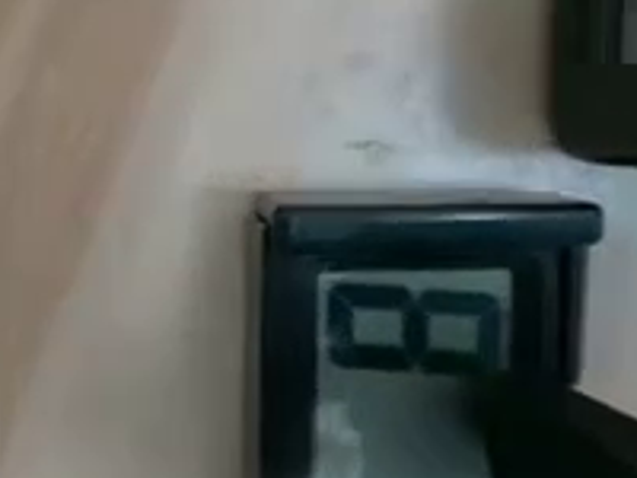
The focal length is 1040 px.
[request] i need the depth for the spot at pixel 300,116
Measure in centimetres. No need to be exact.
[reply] ~12 centimetres.
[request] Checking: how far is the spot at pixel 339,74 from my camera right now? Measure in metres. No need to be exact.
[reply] ~0.12 metres.
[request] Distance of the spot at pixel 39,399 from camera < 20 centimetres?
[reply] Yep.
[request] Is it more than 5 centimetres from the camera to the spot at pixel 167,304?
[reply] Yep.
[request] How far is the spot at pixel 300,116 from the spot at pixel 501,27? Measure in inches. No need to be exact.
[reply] ~1 inch.
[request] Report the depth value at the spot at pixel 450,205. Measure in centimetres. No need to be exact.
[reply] ~11 centimetres.
